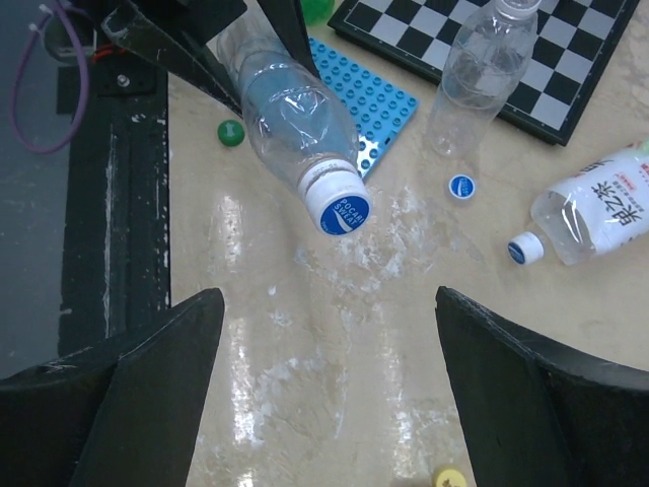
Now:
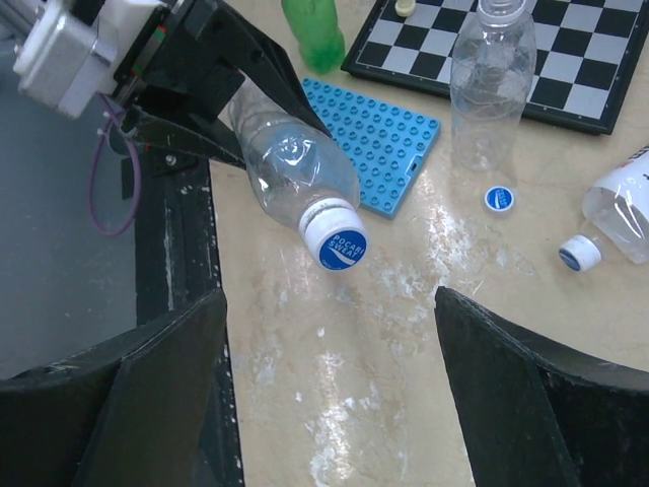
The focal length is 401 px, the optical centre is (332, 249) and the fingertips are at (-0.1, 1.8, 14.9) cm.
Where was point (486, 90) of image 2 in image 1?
[480, 80]
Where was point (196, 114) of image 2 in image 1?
[187, 33]
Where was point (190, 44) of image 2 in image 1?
out of view
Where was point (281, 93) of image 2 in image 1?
[292, 36]
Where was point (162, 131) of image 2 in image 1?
[153, 41]
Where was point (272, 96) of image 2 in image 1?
[281, 36]
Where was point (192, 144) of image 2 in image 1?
[182, 66]
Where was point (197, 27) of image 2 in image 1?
out of view
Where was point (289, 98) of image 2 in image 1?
[298, 44]
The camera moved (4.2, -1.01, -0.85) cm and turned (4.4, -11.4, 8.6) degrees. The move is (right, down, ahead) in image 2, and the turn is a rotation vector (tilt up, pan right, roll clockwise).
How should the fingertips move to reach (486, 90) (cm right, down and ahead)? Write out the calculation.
In image 1: (480, 80)
Lens distortion: small
Corrected for the turn = (480, 80) rotated by (-4.4, 11.4, -8.6) degrees = (544, 74)
Shift in x = 544 - 486 = 58 px
Pixels from centre = 544 - 332 = 212 px
Depth = (focal length * move right - pixels from centre * move ahead) / shift = (401 * 4.2 - 212 * (-0.85)) / 58 = (1684.2 - (-180.2)) / 58 = 1864.4 / 58 = 32.1 cm
Right of the camera ≈ 12.5 cm
Down from the camera ≈ -12.9 cm
From the fingertips = (right, down, depth) - fingertips = (12.5, -12.9, 32.1) - (-0.1, 1.8, 14.9) = (12.6, -14.7, 17.2) cm
Is that point where the fingertips would close? no
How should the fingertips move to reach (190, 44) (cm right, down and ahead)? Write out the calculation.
In image 1: out of view, so can't triangulate
Estimated depth ≈ 22.4 cm
Right of the camera ≈ -8.1 cm
Down from the camera ≈ -11.6 cm
From the fingertips = (right, down, depth) - fingertips = (-8.1, -11.6, 22.4) - (-0.1, 1.8, 14.9) = (-8.0, -13.4, 7.5) cm
Is that point where the fingertips would close? no
